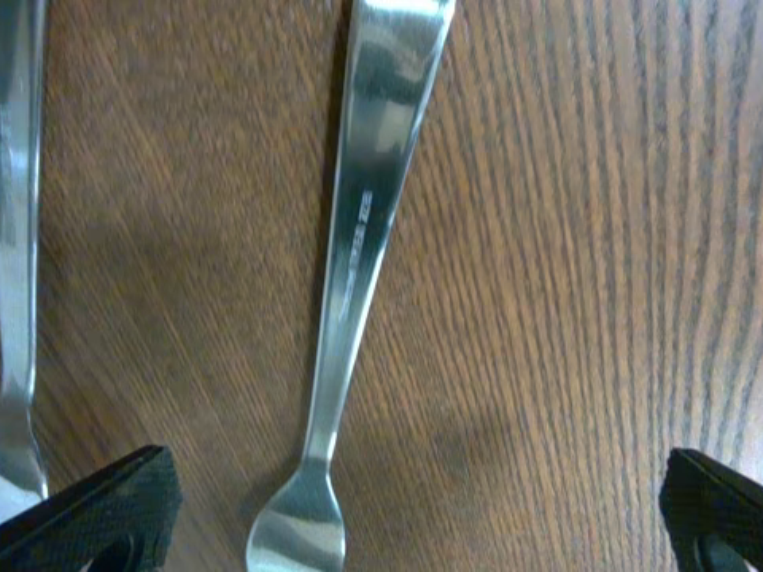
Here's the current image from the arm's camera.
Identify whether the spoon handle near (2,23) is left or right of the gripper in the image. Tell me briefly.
left
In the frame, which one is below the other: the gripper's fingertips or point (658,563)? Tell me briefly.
In the frame, point (658,563) is below the gripper's fingertips.
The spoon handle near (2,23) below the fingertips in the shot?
No.
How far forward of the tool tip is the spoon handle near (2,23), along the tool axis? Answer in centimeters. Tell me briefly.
Roughly 4.3 cm ahead of the tips.
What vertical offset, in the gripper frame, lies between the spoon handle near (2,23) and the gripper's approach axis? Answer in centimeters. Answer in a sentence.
I'd say 7.6 cm up.
